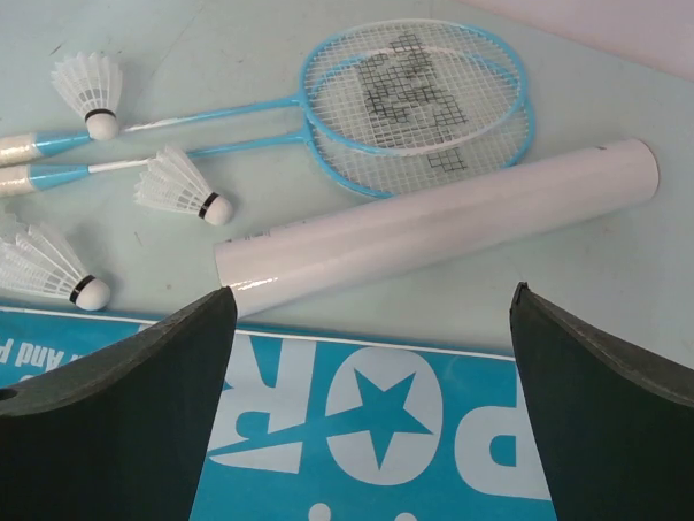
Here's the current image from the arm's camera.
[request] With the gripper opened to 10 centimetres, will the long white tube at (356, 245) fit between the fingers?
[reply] yes
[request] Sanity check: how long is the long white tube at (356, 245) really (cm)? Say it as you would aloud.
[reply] thirty-nine centimetres
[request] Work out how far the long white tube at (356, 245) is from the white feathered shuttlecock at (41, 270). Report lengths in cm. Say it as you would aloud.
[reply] twenty-five centimetres
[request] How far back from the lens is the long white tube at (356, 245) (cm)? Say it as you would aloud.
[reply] forty centimetres
